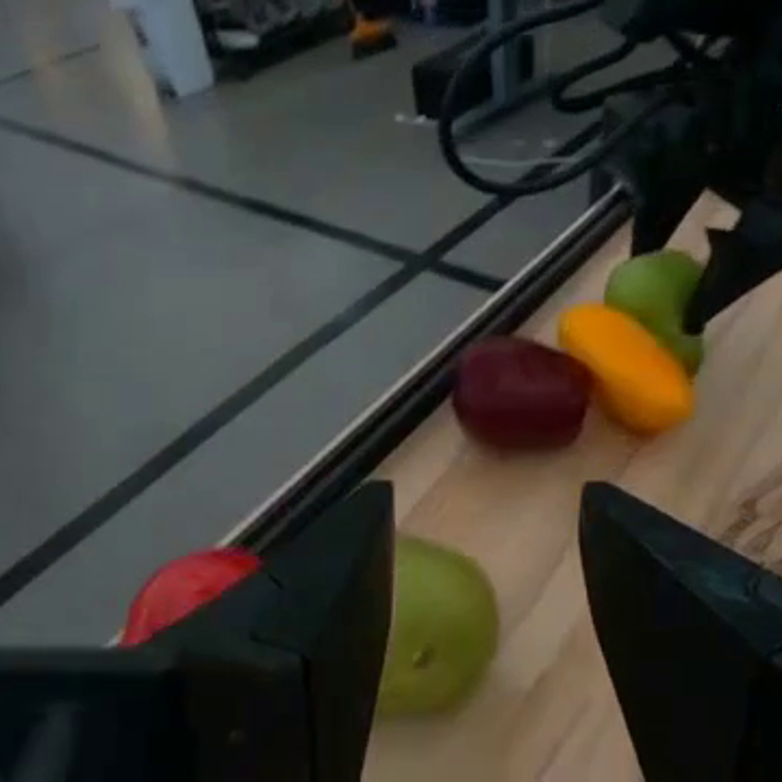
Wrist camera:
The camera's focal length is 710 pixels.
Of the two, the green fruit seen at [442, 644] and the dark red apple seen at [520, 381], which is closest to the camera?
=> the green fruit
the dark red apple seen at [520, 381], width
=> 0.078 m
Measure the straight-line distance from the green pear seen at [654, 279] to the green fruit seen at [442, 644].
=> 0.279 m
